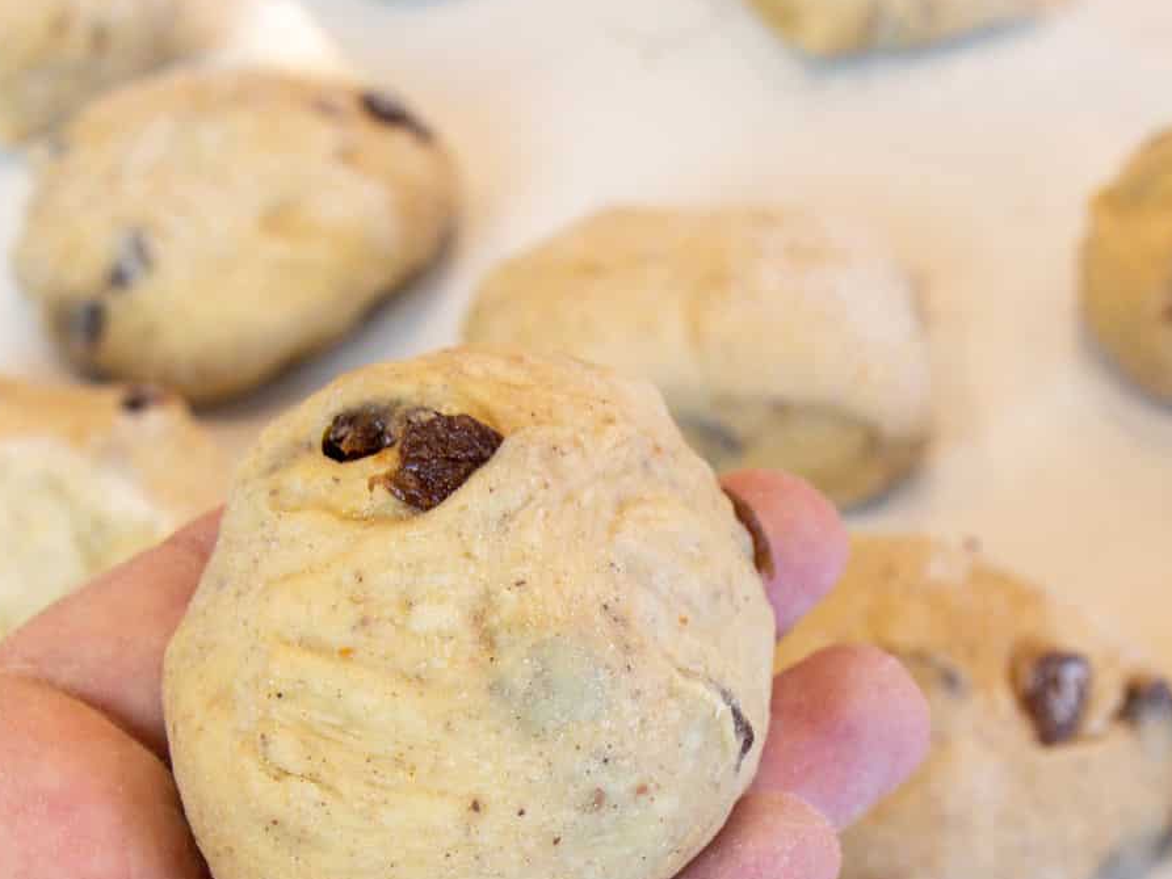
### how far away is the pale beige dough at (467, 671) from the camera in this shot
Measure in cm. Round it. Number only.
22

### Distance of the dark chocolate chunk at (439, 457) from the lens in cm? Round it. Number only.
23

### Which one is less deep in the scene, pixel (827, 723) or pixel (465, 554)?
pixel (465, 554)

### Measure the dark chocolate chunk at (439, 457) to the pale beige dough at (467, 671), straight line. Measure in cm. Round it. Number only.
2

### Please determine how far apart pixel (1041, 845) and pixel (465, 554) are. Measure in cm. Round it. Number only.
11

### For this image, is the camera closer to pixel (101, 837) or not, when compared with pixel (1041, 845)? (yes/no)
Yes.

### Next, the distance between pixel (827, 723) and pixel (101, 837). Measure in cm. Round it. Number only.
8

